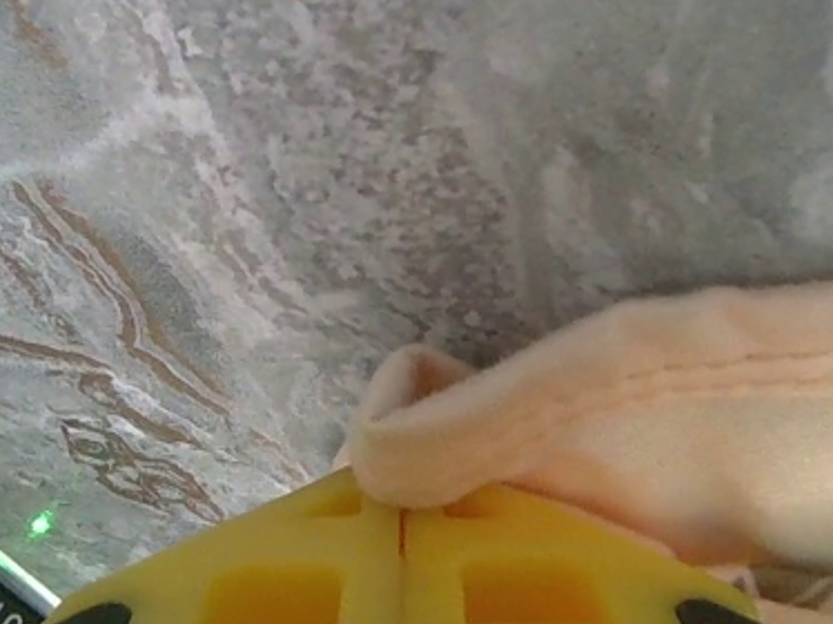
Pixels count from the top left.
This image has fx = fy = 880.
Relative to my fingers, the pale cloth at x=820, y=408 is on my right.
